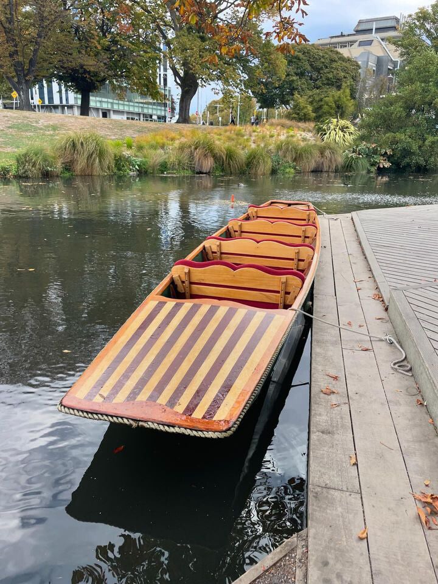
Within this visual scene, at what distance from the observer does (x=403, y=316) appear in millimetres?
3781

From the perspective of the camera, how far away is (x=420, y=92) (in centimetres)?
2319

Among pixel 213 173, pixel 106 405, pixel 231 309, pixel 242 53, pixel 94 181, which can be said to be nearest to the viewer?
pixel 106 405

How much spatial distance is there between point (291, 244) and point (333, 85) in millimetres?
45877

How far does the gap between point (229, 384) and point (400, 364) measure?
1.48m

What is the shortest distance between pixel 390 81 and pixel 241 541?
67782mm

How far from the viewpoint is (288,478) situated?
8.77 ft

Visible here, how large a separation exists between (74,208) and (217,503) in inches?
378

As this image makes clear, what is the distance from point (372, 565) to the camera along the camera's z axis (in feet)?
5.93

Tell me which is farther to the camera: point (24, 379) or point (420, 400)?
point (24, 379)

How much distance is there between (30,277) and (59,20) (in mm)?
26235

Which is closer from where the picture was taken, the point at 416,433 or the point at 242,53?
the point at 416,433

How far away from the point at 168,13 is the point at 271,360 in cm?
3087

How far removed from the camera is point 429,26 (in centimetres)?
2823

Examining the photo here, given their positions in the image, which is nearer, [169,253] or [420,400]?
[420,400]

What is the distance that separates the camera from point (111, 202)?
11852 millimetres

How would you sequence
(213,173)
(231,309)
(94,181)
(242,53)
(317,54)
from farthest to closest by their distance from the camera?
(317,54) → (242,53) → (213,173) → (94,181) → (231,309)

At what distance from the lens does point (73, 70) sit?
3012cm

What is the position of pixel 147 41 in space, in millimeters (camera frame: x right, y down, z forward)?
(-4527, -15893, 28859)

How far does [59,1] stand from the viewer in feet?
87.2

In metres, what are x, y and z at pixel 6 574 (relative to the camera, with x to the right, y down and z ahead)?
(-0.95, 1.27, 2.05)

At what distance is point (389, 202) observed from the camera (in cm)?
1400

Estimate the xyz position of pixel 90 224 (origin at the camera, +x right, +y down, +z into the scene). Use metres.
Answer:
(-2.63, -1.37, 9.31)
